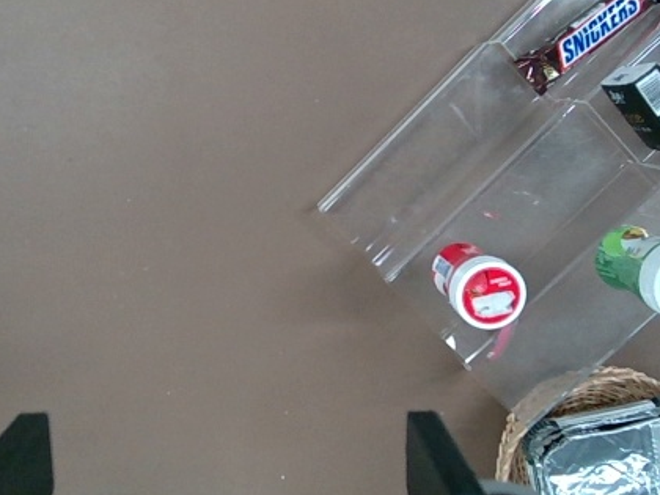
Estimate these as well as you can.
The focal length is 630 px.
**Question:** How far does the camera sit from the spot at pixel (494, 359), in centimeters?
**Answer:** Looks like 60.1 cm.

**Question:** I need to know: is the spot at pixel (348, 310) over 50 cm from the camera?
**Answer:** yes

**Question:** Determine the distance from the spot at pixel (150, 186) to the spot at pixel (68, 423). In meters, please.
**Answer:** roughly 0.269 m

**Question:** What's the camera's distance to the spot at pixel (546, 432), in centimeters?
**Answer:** I'd estimate 58.8 cm.

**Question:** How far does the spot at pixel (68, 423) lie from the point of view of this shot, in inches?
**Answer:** Roughly 25.5 in.

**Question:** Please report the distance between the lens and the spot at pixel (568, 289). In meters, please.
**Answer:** Roughly 0.616 m from the viewpoint.

